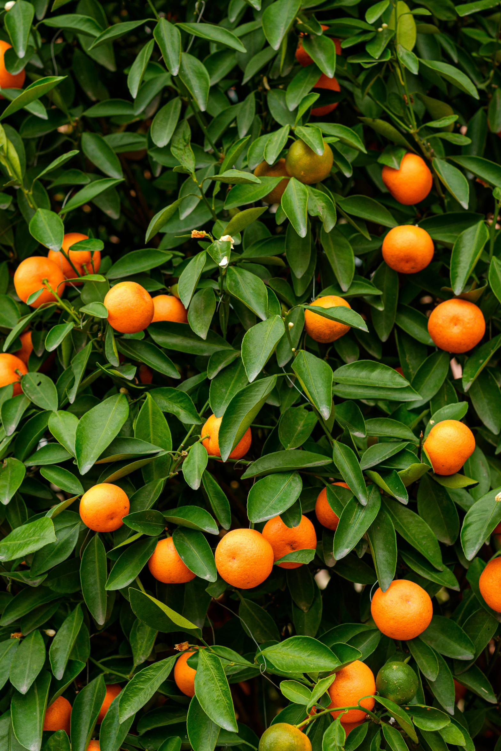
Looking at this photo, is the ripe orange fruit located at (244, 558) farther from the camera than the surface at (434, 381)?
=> No
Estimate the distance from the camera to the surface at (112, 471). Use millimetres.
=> 779 millimetres
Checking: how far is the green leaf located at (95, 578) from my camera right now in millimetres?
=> 773 millimetres
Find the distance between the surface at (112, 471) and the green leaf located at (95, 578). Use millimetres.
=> 87 millimetres
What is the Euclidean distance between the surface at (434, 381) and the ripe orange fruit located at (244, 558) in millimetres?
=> 251 millimetres
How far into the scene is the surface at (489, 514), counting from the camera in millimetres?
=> 749 millimetres
